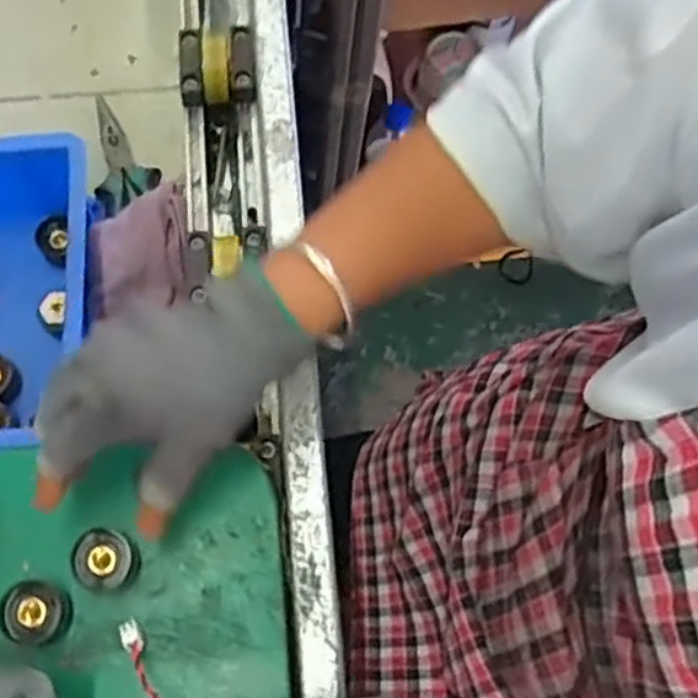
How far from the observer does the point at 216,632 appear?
1.321ft

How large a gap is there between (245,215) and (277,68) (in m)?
0.095

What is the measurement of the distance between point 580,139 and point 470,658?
32.0 centimetres

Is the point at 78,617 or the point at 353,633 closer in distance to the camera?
the point at 78,617

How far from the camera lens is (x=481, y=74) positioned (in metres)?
0.384

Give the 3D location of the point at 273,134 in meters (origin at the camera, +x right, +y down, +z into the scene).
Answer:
(-0.048, -0.132, 0.506)

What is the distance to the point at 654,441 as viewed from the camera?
30.6 centimetres

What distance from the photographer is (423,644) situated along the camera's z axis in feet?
2.036

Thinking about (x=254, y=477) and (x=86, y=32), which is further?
(x=86, y=32)

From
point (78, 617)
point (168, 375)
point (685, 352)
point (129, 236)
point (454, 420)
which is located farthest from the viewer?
point (454, 420)

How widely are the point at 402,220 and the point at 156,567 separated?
0.213m

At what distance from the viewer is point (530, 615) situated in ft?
1.485

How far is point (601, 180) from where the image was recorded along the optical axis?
324mm

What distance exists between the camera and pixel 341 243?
15.00 inches

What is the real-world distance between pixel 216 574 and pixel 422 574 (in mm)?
244

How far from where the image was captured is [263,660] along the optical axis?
0.400m

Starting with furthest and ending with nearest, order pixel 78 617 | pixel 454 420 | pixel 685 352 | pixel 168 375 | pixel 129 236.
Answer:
pixel 454 420, pixel 129 236, pixel 78 617, pixel 168 375, pixel 685 352

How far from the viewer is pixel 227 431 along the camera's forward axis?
1.184ft

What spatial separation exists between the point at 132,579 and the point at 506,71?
0.994ft

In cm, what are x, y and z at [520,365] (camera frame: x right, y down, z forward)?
(11.3, 1.2, 57.4)

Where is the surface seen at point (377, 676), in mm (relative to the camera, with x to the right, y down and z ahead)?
(19, 246, 614)

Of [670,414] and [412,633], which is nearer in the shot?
[670,414]

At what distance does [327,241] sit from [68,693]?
25.4 cm
